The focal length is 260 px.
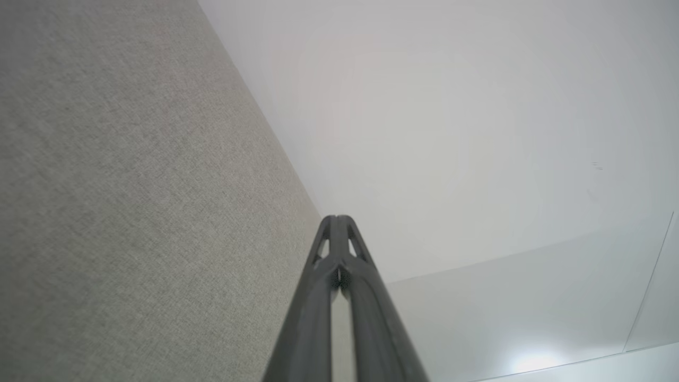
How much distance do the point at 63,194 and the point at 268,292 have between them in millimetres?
180

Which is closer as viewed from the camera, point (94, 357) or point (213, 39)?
point (94, 357)

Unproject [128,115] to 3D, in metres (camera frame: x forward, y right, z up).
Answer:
(0.180, -0.147, 0.047)

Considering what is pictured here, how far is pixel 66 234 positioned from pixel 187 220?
0.074 m

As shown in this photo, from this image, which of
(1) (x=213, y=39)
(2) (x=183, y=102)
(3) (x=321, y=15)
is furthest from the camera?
(3) (x=321, y=15)

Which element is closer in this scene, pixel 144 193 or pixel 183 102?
pixel 144 193

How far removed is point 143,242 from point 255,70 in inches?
17.81

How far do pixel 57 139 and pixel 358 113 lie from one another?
496 millimetres

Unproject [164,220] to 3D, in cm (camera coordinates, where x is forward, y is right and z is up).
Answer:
(18.0, -12.0, -2.8)

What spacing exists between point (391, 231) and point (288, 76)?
0.494 meters

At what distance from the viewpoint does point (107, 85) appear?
174 millimetres

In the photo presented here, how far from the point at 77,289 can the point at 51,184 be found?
5.6 cm

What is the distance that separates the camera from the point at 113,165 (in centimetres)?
16.0

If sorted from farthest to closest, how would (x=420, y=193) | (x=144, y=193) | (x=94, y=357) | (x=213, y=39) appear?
1. (x=420, y=193)
2. (x=213, y=39)
3. (x=144, y=193)
4. (x=94, y=357)

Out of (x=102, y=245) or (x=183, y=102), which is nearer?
(x=102, y=245)

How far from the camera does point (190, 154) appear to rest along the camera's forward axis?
22.3 cm

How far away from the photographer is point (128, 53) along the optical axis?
0.200m

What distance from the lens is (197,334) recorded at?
0.177m

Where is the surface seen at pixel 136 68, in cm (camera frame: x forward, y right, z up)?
(20.2, -15.9, 9.0)

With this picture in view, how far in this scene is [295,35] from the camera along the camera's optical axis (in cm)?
49.2

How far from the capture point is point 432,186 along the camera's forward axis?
650 mm

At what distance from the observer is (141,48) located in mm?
214

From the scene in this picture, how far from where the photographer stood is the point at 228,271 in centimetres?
21.7
